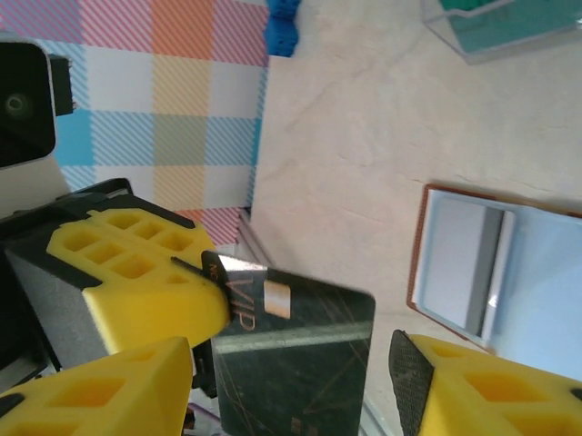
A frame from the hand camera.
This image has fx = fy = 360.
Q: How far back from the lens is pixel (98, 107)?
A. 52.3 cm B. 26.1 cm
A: A. 52.3 cm
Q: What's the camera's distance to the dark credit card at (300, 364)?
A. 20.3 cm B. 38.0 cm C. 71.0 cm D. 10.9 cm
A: D. 10.9 cm
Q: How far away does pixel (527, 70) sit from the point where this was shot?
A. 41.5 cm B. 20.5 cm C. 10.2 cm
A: B. 20.5 cm
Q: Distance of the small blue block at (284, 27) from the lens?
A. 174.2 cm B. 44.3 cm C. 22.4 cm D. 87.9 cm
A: B. 44.3 cm
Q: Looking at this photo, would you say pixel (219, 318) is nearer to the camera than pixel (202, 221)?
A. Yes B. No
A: A. Yes
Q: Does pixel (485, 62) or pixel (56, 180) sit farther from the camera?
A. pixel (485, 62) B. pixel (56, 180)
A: A. pixel (485, 62)
